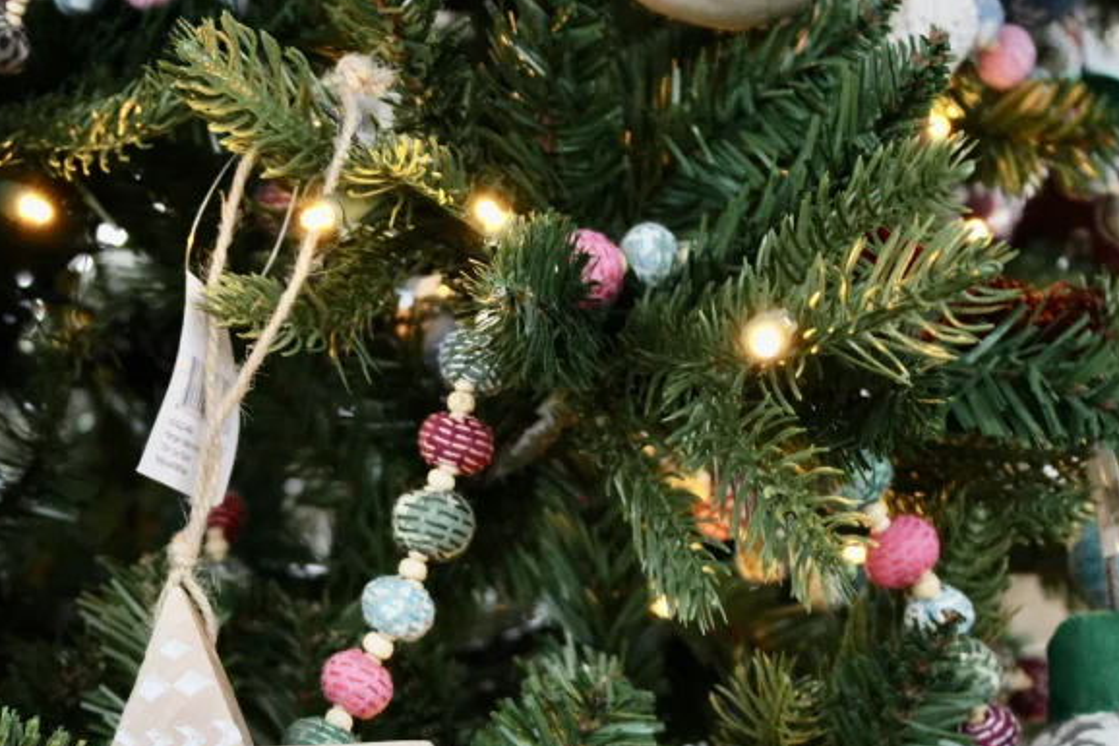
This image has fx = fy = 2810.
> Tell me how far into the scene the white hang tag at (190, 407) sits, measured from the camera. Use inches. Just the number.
25.2
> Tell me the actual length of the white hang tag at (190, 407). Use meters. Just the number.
0.048
